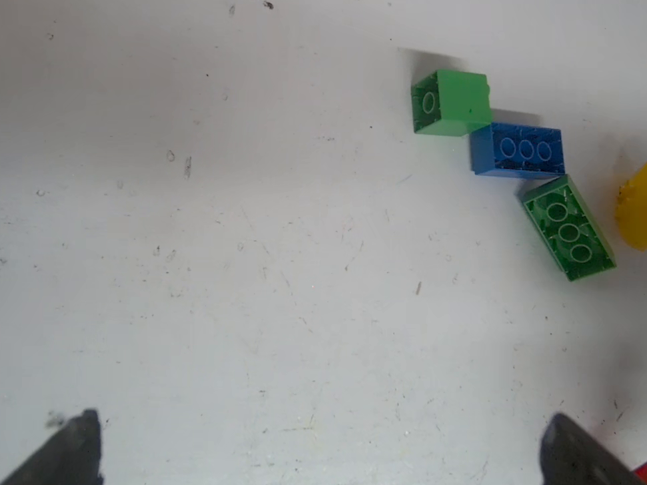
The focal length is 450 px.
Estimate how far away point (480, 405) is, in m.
0.289
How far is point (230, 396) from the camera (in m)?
0.237
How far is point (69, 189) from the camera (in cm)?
22.6
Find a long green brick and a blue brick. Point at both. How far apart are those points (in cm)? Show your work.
Long green brick: at (562, 219), depth: about 31.0 cm
Blue brick: at (514, 150), depth: about 30.5 cm
Offset across the image: about 5.7 cm
Depth offset = 31.0 - 30.5 = 0.5 cm
Distance = sqrt(offset across the image^2 + depth offset^2) = sqrt(5.7^2 + 0.5^2) = 5.7 cm
